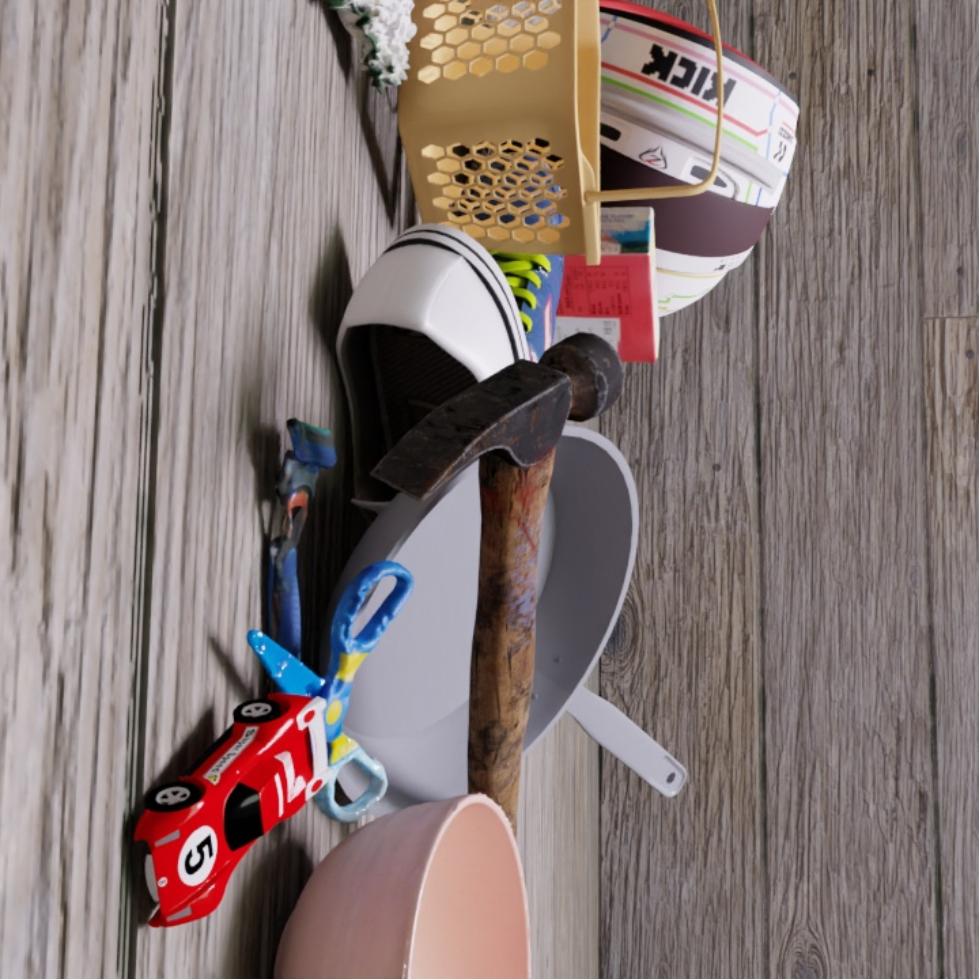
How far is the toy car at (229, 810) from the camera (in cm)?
39.8
